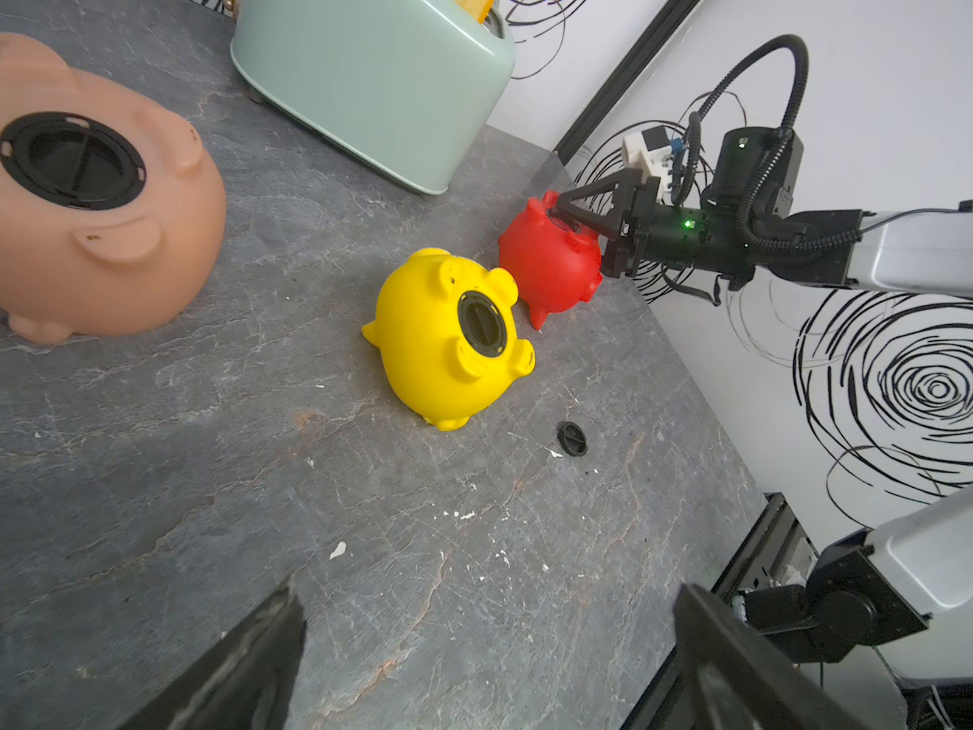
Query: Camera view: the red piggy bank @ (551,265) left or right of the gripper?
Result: right
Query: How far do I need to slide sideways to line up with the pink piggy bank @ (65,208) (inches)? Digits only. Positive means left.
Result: +6.5
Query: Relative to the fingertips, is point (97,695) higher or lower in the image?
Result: lower
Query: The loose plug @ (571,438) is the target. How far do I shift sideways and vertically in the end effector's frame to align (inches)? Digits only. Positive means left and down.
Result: (-3.4, +6.3)
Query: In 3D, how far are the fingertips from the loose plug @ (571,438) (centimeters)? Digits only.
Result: 33.5
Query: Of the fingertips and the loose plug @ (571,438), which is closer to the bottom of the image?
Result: the fingertips
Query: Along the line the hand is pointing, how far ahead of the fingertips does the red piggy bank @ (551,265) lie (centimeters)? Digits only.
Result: 36.6
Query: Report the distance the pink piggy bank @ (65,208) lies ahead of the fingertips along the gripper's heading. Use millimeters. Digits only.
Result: 108
